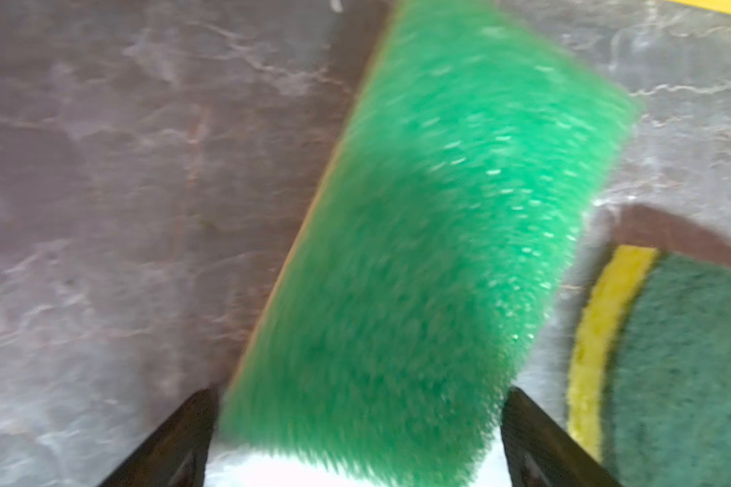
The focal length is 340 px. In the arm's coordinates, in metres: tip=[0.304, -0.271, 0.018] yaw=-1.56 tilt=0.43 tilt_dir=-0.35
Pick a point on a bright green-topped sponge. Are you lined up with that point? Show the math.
Bright green-topped sponge: pixel (441, 208)
Going straight down, the gripper lands at: (348, 389)
Gap right in the picture ≈ 0.022 m
Gap up in the picture ≈ 0.053 m
Picture right, in the arm's axes = (cos(yaw), sin(yaw)) = (cos(-1.56), sin(-1.56)) = (0.011, -1.000)
Picture up, in the arm's axes = (-sin(yaw), cos(yaw)) = (1.000, 0.011)
Move = gap right × picture right + gap up × picture up = 0.022 × (0.011, -1.000) + 0.053 × (1.000, 0.011) = (0.053, -0.021) m
Target = tip + move = (0.304, -0.271) + (0.053, -0.021) = (0.357, -0.292) m
Distance to move = √(0.053² + (-0.021)²) = 0.057 m
Lined up (within 0.02 m)? 0.057 ≥ 0.02, so no
